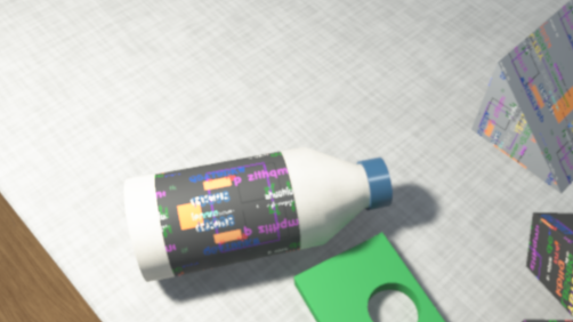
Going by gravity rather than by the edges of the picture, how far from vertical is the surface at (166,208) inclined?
Approx. 76°.
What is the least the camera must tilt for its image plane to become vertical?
Approx. 54°.
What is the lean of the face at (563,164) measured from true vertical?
Approx. 49°.
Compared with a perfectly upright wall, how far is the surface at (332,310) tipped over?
Approx. 90°.
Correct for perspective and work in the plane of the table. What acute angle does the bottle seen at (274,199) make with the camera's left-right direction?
Approx. 12°.
